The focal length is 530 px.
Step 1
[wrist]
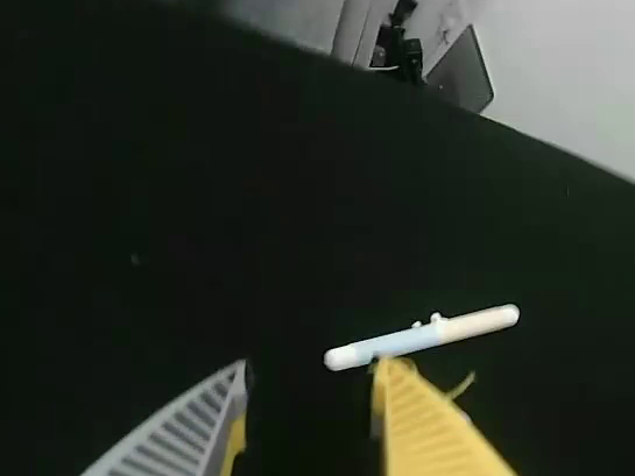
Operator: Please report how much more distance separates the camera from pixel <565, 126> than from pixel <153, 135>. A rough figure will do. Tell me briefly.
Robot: About 733 millimeters further away.
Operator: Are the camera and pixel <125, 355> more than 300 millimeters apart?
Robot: no
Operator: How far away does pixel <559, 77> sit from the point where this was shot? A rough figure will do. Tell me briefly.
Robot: Estimated at 1075 millimeters.
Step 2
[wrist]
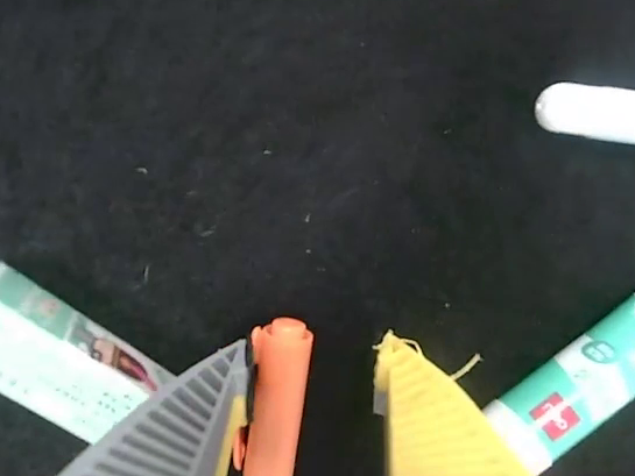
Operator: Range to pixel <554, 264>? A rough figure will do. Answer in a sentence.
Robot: It's roughly 160 millimeters from the lens.
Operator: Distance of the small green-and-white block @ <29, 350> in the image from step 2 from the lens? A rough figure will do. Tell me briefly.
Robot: Looks like 116 millimeters.
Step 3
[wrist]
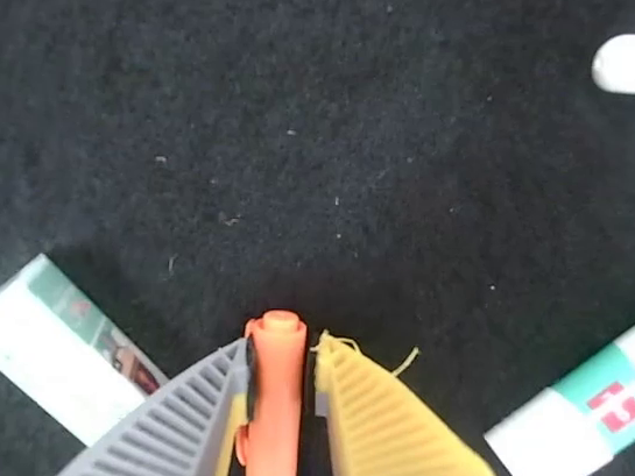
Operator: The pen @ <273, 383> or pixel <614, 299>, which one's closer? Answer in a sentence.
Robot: It's the pen @ <273, 383>.
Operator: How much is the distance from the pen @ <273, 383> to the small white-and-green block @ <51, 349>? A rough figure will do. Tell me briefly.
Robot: ~50 millimeters
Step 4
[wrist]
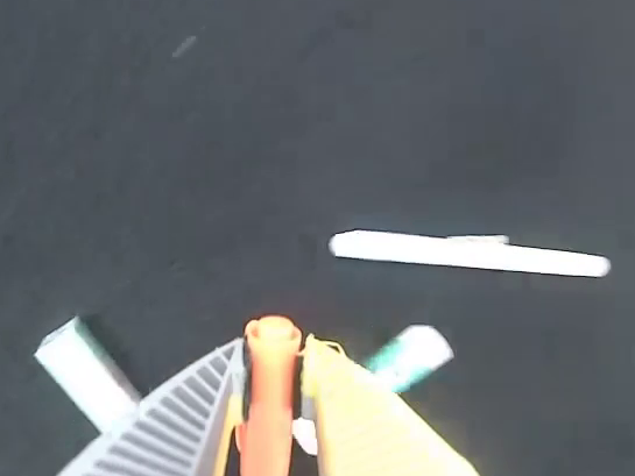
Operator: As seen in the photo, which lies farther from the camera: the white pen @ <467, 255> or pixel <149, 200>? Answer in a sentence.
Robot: My answer is the white pen @ <467, 255>.
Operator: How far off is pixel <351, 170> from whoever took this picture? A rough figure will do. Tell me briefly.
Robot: About 256 millimeters.
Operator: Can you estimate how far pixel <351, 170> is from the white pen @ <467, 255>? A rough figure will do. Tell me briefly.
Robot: Close to 81 millimeters.
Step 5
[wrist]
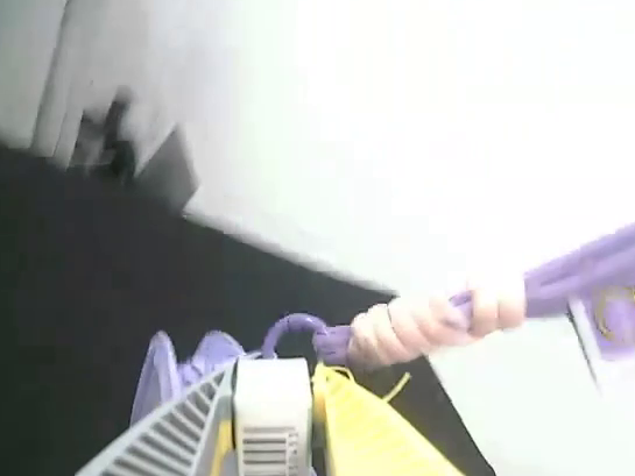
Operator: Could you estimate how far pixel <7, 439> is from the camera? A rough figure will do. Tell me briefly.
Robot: 297 millimeters, roughly.
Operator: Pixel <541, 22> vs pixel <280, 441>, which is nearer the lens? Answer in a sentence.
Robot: I'd say pixel <280, 441>.
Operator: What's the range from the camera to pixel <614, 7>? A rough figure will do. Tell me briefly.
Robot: Approximately 789 millimeters.
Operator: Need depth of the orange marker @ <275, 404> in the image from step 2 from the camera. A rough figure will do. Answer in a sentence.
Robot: The camera is 124 millimeters from the orange marker @ <275, 404> in the image from step 2.
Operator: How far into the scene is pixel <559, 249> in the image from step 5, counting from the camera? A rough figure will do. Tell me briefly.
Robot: 735 millimeters.
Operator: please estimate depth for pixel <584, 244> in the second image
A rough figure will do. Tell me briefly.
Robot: Somewhere near 161 millimeters.
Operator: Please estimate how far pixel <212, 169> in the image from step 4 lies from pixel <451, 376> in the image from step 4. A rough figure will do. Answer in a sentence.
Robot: I'd say 174 millimeters.
